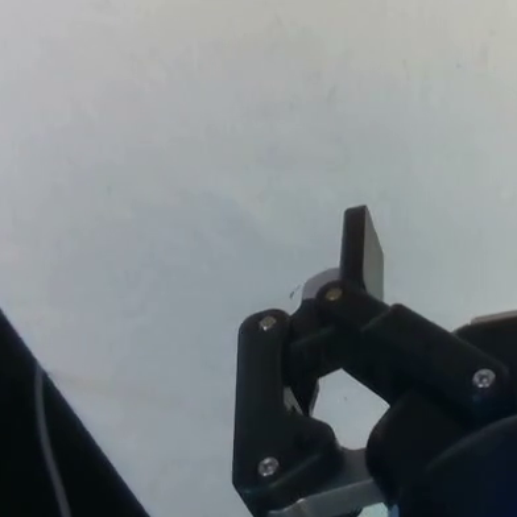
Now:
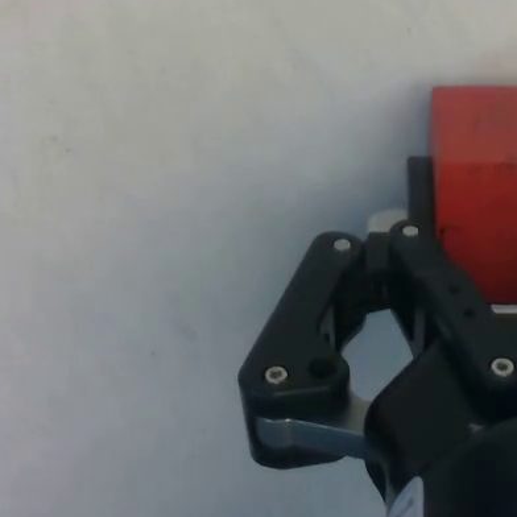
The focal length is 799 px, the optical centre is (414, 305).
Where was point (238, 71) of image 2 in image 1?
out of view
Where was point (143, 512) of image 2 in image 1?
[388, 184]
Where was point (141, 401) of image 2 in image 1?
[434, 99]
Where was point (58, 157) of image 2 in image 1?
out of view
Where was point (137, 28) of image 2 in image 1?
out of view
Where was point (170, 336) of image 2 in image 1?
[475, 58]
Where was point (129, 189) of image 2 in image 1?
out of view
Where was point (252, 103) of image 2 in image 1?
out of view
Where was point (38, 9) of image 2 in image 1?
out of view
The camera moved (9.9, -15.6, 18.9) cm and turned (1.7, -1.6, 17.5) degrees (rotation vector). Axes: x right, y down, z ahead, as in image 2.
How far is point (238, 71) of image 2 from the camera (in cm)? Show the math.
Same point in image 1: out of view, so can't triangulate
Depth ≈ 25.0 cm
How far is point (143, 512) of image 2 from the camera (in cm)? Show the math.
Same point in image 1: (388, 184)
Lens distortion: small
With the camera's turn undone = (388, 184) rotated by (-1.7, 1.6, -17.5) degrees = (379, 218)
Parallax in y = 218 - 512 = -294 px
Pixels from centre = 218 - 305 = -87 px
Depth = (focal length × move down - pixels from centre × move ahead) / parallax = (799 × (-15.6) - (-87) × 18.9) / (-294) = (-12464.4 - (-1644.3)) / (-294) = -10820.1 / (-294) = 36.8 cm
